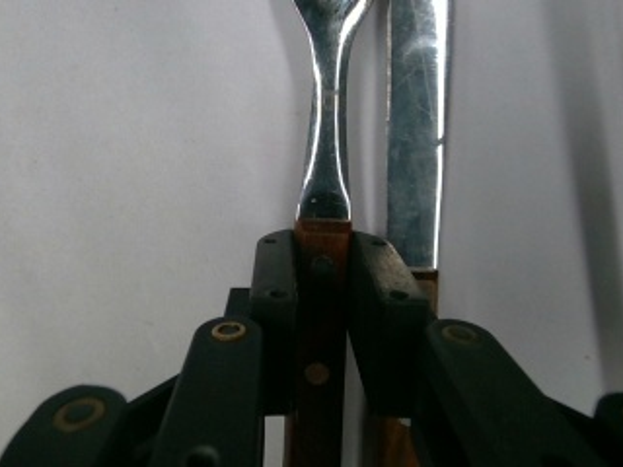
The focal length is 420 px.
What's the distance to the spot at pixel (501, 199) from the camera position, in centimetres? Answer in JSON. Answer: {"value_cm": 11.1}
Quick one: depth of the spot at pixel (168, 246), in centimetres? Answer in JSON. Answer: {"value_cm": 10.8}
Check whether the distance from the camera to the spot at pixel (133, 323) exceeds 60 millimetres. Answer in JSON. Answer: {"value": true}
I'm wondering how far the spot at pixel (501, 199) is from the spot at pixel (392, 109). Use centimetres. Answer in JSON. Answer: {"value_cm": 3.6}
